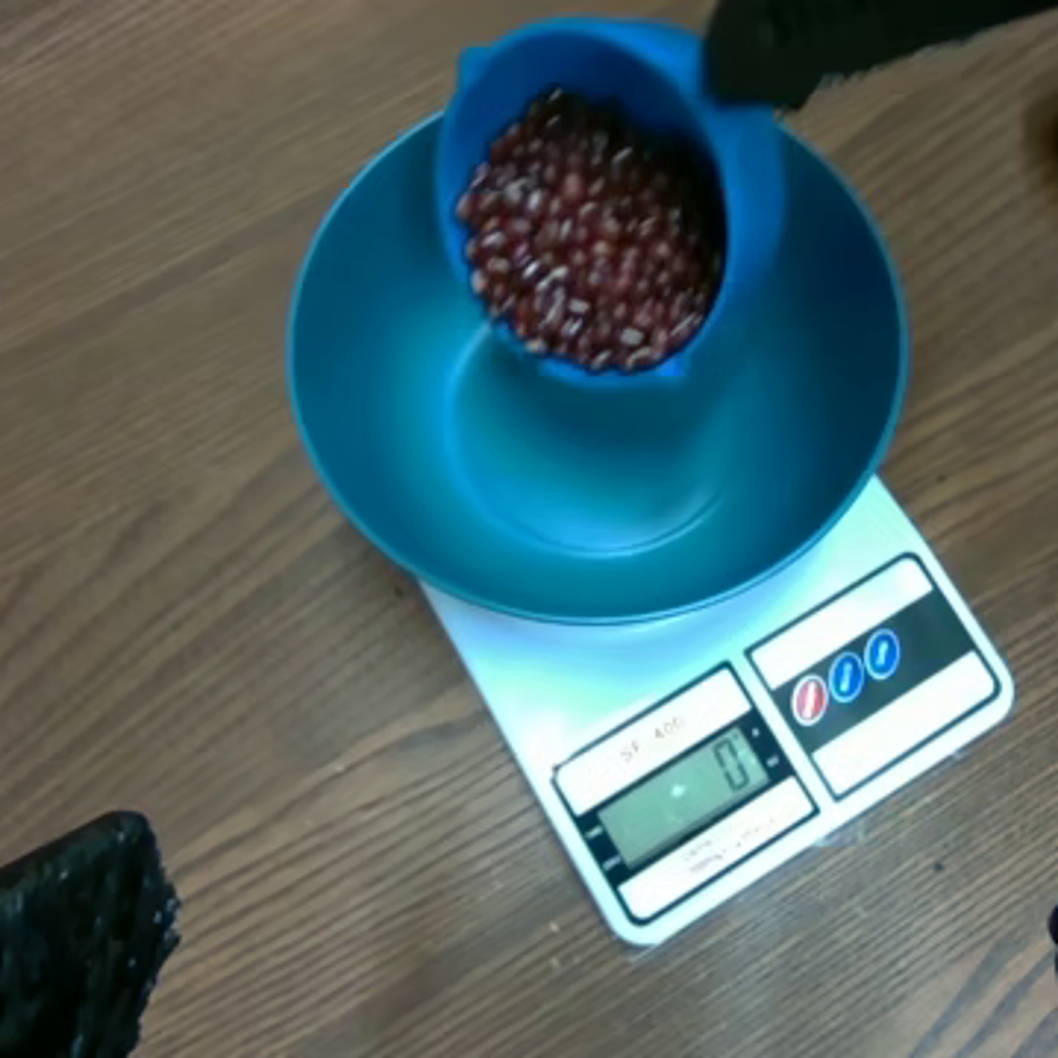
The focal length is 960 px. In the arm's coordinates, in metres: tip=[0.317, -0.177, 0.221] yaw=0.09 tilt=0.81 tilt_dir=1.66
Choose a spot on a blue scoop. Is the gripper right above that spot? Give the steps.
Blue scoop: pixel (615, 60)
Going straight down, the gripper lands at: (631, 879)
Error right in the picture ≈ -0.005 m
Error up in the picture ≈ 0.172 m
Picture right, in the arm's axes = (cos(yaw), sin(yaw)) = (cos(0.09), sin(0.09)) = (0.996, 0.090)
Picture up, in the arm's axes = (-sin(yaw), cos(yaw)) = (-0.090, 0.996)
Move = error right · picture right + error up · picture up = -0.005 · (0.996, 0.090) + 0.172 · (-0.090, 0.996) = (-0.020, 0.171) m
Goal = tip + move = (0.317, -0.177) + (-0.020, 0.171) = (0.297, -0.006) m
Length of the move = √((-0.020)² + 0.171²) = 0.172 m
Lined up (within 0.02 m)? 0.172 ≥ 0.02, so no
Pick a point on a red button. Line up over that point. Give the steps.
Red button: pixel (812, 692)
Going straight down, the gripper lands at: (631, 879)
Error right in the picture ≈ 0.058 m
Error up in the picture ≈ 0.057 m
Picture right, in the arm's axes = (cos(yaw), sin(yaw)) = (cos(0.09), sin(0.09)) = (0.996, 0.090)
Picture up, in the arm's axes = (-sin(yaw), cos(yaw)) = (-0.090, 0.996)
Move = error right · picture right + error up · picture up = 0.058 · (0.996, 0.090) + 0.057 · (-0.090, 0.996) = (0.053, 0.062) m
Goal = tip + move = (0.317, -0.177) + (0.053, 0.062) = (0.370, -0.115) m
Length of the move = √(0.053² + 0.062²) = 0.082 m
Lined up before the move (within 0.02 m)? 0.082 ≥ 0.02, so no
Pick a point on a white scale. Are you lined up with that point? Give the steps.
White scale: pixel (712, 730)
Going straight down, the gripper lands at: (631, 879)
Error right in the picture ≈ 0.026 m
Error up in the picture ≈ 0.045 m
Picture right, in the arm's axes = (cos(yaw), sin(yaw)) = (cos(0.09), sin(0.09)) = (0.996, 0.090)
Picture up, in the arm's axes = (-sin(yaw), cos(yaw)) = (-0.090, 0.996)
Move = error right · picture right + error up · picture up = 0.026 · (0.996, 0.090) + 0.045 · (-0.090, 0.996) = (0.022, 0.047) m
Goal = tip + move = (0.317, -0.177) + (0.022, 0.047) = (0.339, -0.130) m
Length of the move = √(0.022² + 0.047²) = 0.052 m
Lined up (within 0.02 m)? 0.052 ≥ 0.02, so no
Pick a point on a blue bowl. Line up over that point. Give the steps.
Blue bowl: pixel (583, 504)
Going straight down, the gripper lands at: (631, 879)
Error right in the picture ≈ -0.017 m
Error up in the picture ≈ 0.116 m
Picture right, in the arm's axes = (cos(yaw), sin(yaw)) = (cos(0.09), sin(0.09)) = (0.996, 0.090)
Picture up, in the arm's axes = (-sin(yaw), cos(yaw)) = (-0.090, 0.996)
Move = error right · picture right + error up · picture up = -0.017 · (0.996, 0.090) + 0.116 · (-0.090, 0.996) = (-0.027, 0.114) m
Goal = tip + move = (0.317, -0.177) + (-0.027, 0.114) = (0.290, -0.063) m
Length of the move = √((-0.027)² + 0.114²) = 0.117 m
Lined up before the move (within 0.02 m)? 0.117 ≥ 0.02, so no
